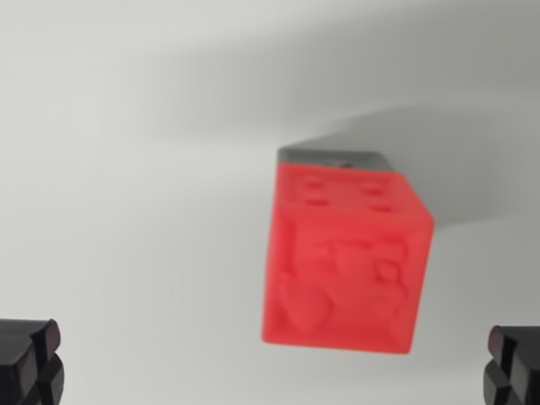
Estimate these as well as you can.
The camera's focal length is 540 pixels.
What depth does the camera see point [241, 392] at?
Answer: 327 mm
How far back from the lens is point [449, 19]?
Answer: 258 mm
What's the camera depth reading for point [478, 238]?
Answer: 291 mm
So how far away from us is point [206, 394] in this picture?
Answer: 328 mm
